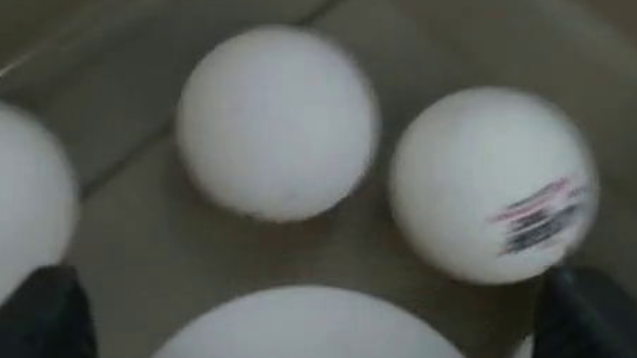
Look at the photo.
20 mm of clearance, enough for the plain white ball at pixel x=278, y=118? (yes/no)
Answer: no
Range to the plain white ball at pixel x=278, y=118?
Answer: roughly 258 mm
